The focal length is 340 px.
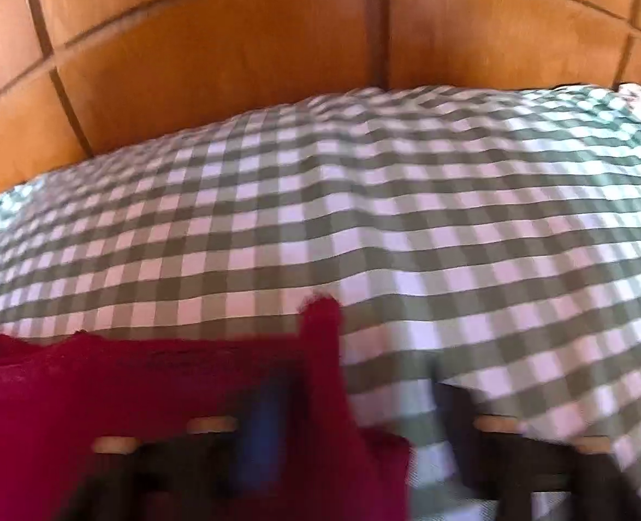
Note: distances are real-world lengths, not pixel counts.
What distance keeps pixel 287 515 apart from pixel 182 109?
1.308 ft

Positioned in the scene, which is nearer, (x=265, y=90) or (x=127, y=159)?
(x=127, y=159)

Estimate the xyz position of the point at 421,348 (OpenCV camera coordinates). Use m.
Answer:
(0.043, 0.037, 0.136)

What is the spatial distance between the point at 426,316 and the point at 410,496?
0.079 meters

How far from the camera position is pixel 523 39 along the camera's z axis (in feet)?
0.938

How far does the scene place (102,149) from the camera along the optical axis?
36.7 centimetres

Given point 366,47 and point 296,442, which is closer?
point 296,442

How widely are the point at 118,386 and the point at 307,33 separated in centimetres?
34.7

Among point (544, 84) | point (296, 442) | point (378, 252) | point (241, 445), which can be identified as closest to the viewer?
point (241, 445)

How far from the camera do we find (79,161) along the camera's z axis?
0.372 metres

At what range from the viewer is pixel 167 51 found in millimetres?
291

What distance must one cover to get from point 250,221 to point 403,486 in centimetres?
15.9

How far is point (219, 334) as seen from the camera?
0.154m

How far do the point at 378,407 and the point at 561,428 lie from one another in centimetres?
8.1

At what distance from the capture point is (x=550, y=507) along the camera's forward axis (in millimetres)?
81

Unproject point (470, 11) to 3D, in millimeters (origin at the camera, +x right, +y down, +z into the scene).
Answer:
(153, -278, 269)

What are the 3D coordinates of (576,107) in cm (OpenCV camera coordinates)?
(27.5, -17.7, 26.6)

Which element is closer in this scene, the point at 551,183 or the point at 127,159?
the point at 551,183

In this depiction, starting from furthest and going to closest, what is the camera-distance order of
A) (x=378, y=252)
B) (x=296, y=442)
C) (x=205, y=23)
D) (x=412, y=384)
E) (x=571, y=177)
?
(x=205, y=23), (x=571, y=177), (x=378, y=252), (x=412, y=384), (x=296, y=442)

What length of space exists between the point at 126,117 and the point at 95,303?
0.281 metres

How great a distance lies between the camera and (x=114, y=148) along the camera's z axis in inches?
14.53

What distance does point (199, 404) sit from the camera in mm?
119

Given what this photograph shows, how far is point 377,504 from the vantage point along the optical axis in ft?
0.285
